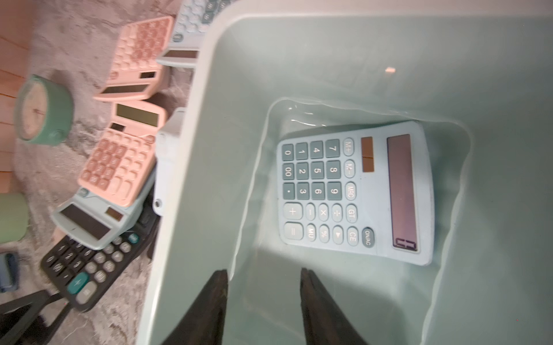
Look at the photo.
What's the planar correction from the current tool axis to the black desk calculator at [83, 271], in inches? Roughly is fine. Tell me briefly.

The gripper should go 10 inches left and 6 inches down.

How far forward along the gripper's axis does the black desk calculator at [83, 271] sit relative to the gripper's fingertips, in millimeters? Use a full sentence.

To be level with the black desk calculator at [83, 271], the gripper must still advance 115 millimeters.

